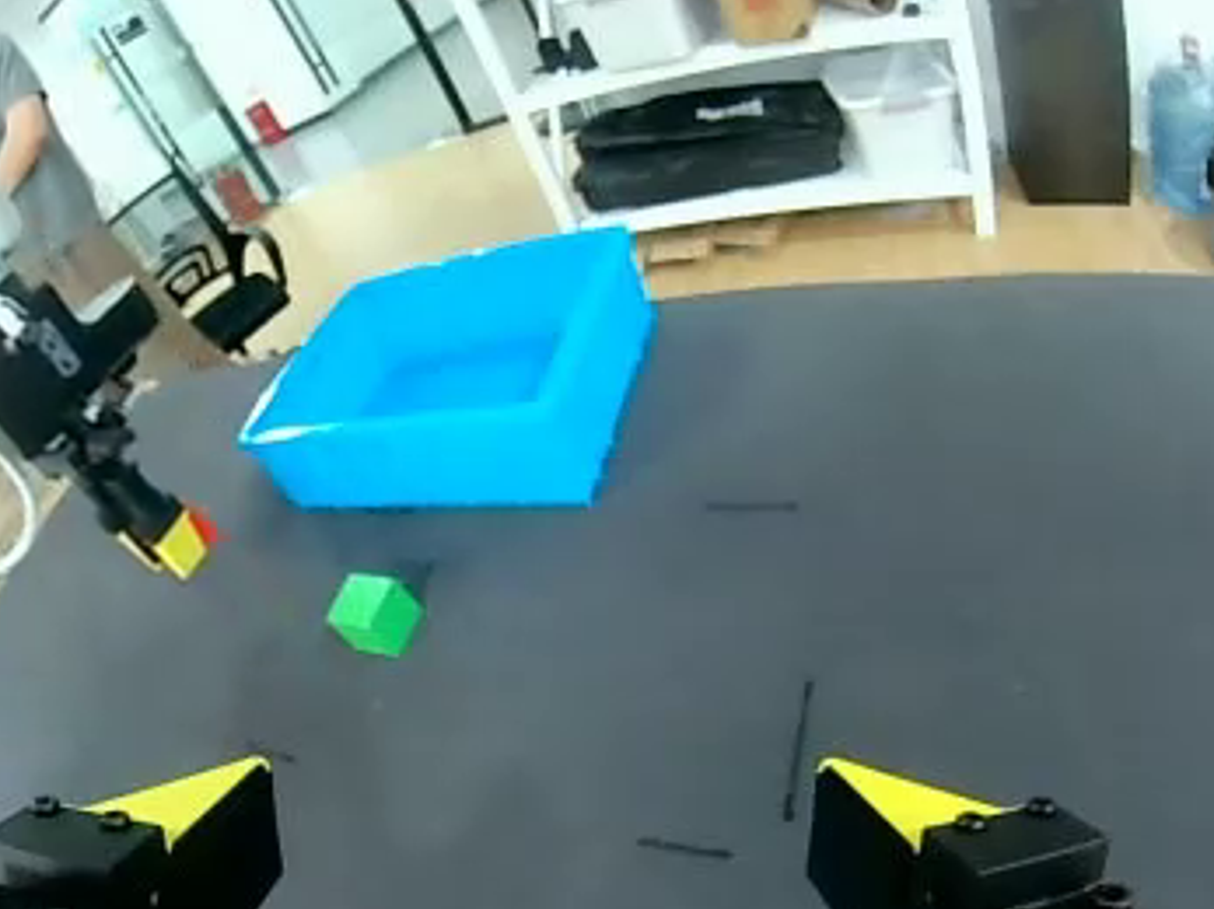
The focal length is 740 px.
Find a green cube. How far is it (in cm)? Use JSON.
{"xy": [379, 613], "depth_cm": 35.6}
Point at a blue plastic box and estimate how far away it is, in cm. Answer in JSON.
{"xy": [463, 382], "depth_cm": 50.6}
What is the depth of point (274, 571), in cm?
45.9
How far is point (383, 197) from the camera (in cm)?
322.9
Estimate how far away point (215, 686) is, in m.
0.409
